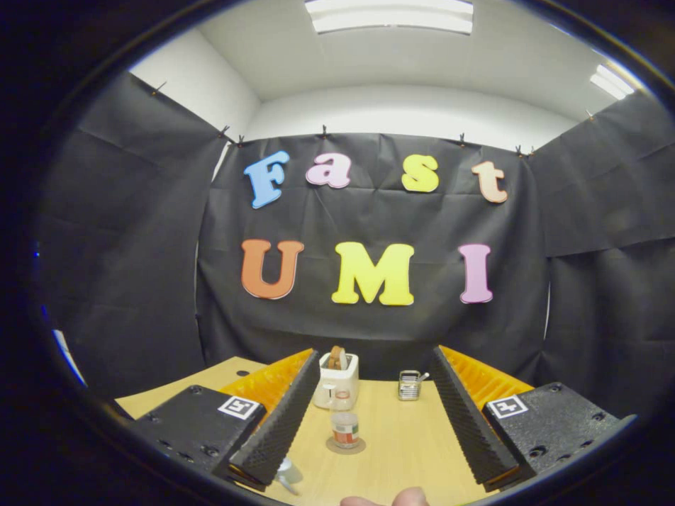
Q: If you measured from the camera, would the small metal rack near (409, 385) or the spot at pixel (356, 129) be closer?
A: The small metal rack near (409, 385)
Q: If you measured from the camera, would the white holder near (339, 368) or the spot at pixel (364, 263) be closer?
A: The white holder near (339, 368)
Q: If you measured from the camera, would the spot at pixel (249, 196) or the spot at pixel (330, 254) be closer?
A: The spot at pixel (330, 254)
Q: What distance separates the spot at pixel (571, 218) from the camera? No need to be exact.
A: 63 cm
